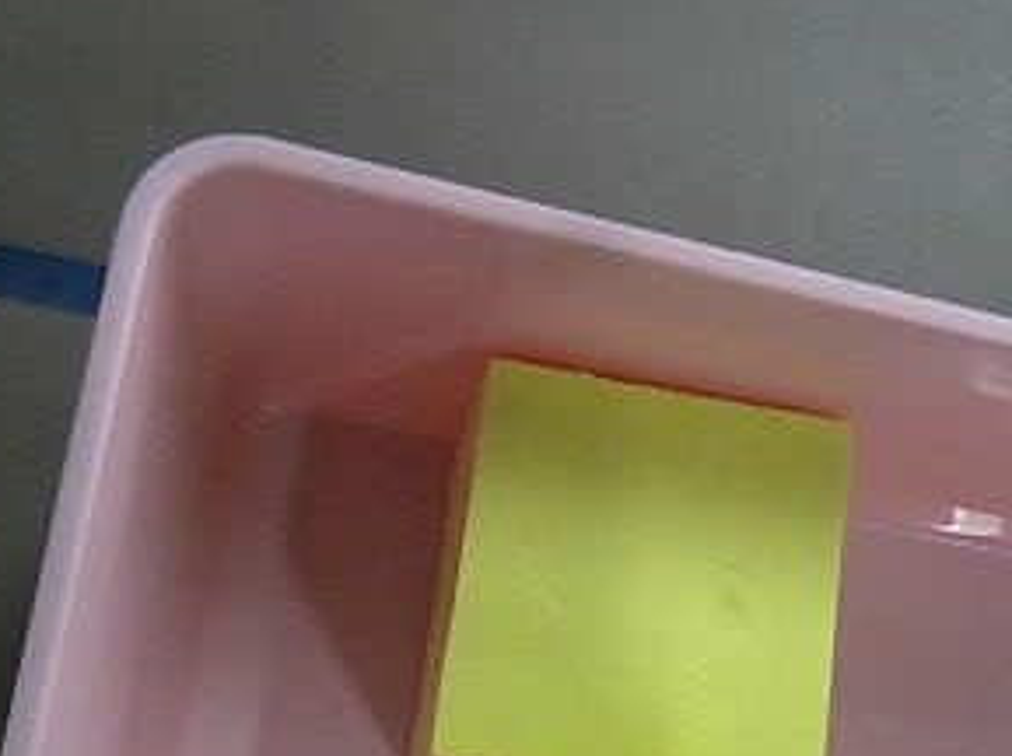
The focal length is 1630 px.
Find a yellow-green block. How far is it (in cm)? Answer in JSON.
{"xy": [646, 537], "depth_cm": 25.7}
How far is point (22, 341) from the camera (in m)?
0.296
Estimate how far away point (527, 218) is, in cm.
21.8
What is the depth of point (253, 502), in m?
0.299
